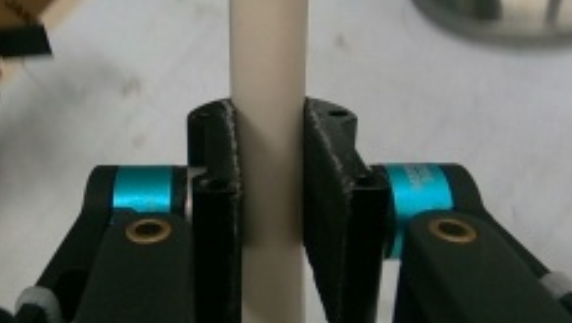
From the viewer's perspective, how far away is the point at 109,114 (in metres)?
0.360

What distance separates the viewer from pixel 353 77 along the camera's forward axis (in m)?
0.273

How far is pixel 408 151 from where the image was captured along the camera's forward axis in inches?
9.37

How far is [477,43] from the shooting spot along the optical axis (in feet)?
0.820

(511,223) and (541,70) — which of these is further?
(541,70)

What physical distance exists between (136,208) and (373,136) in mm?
183

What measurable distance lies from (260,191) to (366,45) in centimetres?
19.9

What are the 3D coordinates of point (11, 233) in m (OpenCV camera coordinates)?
(-0.185, 0.049, 0.342)

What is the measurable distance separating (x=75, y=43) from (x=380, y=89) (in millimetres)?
301

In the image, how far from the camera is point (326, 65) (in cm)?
28.7

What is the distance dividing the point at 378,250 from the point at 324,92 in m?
0.203

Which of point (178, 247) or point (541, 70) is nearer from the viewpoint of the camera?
point (178, 247)

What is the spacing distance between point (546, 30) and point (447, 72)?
4.1cm

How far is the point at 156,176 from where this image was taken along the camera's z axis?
82 millimetres

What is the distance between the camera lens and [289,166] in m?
0.097

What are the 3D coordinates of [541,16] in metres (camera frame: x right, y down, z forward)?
(0.106, -0.062, 0.237)

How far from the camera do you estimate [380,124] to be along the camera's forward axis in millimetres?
252

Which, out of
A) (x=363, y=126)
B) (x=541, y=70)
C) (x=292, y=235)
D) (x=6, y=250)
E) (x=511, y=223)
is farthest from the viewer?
(x=6, y=250)

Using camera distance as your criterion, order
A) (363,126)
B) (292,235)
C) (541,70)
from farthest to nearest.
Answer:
1. (363,126)
2. (541,70)
3. (292,235)

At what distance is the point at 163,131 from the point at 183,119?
1.5 centimetres

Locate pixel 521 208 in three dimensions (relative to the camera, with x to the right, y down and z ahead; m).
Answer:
(0.083, 0.016, 0.205)

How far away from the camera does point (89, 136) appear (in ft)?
1.171

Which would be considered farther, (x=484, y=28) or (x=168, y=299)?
(x=484, y=28)
